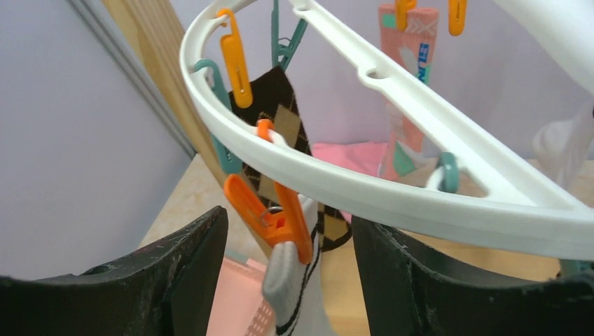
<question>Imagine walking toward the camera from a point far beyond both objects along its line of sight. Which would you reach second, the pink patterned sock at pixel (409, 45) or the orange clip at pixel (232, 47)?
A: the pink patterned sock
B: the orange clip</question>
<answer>B: the orange clip</answer>
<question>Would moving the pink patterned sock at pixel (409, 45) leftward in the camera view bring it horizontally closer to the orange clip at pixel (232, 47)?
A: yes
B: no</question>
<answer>A: yes</answer>
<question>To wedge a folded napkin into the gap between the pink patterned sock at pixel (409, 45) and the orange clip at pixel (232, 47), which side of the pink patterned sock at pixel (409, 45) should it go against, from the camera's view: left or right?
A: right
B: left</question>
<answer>B: left</answer>
